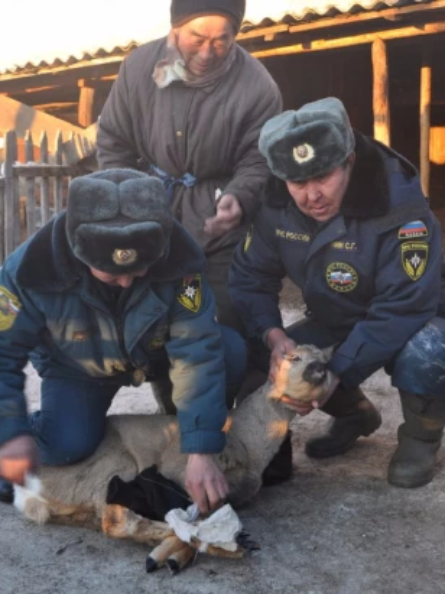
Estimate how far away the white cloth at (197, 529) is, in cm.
290.6
